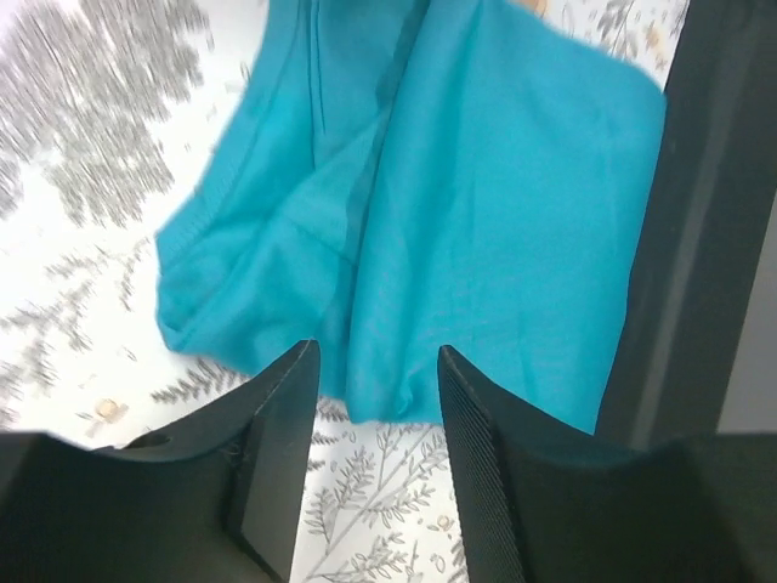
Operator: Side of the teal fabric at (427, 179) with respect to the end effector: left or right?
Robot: right
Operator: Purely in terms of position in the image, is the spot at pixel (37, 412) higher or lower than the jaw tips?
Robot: lower
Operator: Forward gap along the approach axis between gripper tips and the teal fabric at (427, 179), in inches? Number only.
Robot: 4
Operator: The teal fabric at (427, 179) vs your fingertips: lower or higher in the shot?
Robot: higher
